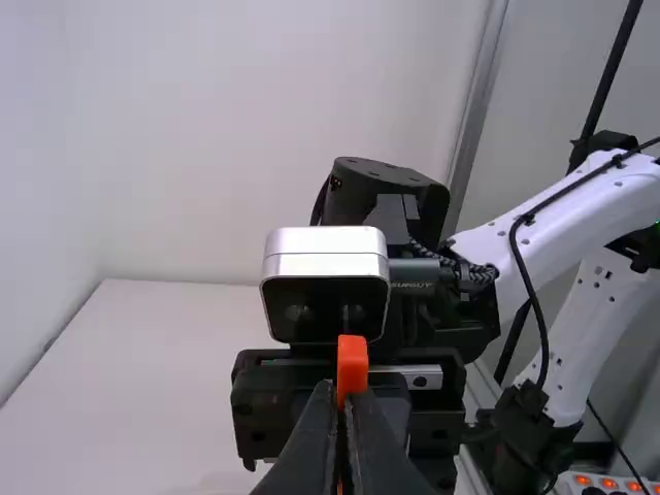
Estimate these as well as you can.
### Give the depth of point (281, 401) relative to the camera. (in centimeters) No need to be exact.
16 cm

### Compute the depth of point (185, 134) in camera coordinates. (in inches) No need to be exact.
32 in

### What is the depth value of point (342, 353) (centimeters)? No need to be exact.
8 cm

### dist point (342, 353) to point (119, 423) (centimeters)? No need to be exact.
64 cm

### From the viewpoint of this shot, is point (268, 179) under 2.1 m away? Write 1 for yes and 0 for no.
1

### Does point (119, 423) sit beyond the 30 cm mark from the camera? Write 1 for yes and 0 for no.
1

